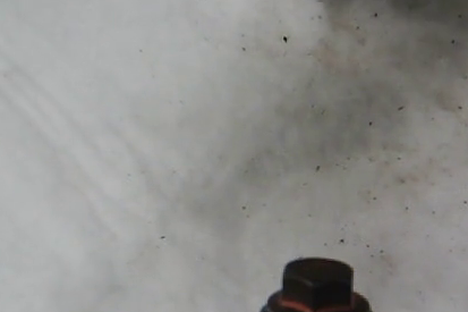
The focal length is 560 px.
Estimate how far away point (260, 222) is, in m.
0.197
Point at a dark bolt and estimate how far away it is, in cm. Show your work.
Position in the image: (316, 284)
Edge pixels: (282, 285), (351, 285)
Span in pixels = 351 - 282 = 69 px
Physical span ~ 1.3 cm
Depth = focal length * physical span / span in pixels = 560 * 1.3 / 69 = 10.6 cm
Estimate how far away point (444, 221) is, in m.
0.196
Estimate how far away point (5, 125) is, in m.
0.200
